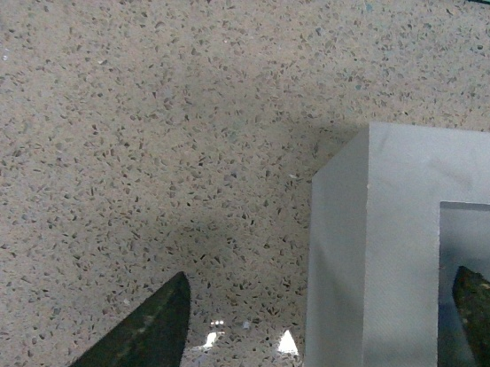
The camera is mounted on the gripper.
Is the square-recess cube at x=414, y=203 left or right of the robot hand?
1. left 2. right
2
